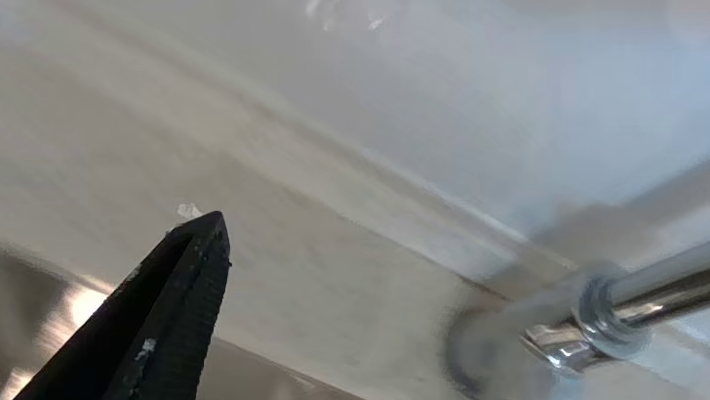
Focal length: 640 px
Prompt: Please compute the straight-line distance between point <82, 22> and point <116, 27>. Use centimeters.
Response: about 1.5 centimeters

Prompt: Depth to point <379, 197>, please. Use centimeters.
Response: about 34.8 centimeters

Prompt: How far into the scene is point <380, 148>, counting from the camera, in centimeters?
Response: about 30.9 centimeters

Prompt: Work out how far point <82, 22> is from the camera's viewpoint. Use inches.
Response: about 11.5 inches

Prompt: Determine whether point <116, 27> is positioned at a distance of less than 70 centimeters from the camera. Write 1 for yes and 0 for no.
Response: 1

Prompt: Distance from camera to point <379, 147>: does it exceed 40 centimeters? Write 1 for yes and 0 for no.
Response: 0

